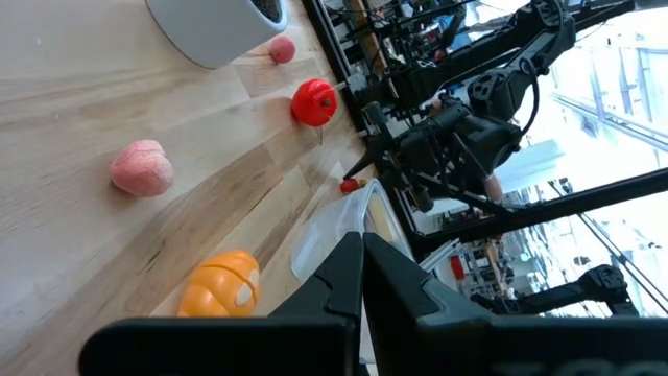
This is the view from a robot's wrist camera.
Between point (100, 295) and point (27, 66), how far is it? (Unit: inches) 4.7 inches
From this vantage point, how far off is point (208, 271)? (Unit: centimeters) 20.7 centimeters
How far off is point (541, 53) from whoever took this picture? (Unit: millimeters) 530 millimeters
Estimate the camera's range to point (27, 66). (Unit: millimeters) 166 millimeters
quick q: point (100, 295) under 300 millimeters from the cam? yes
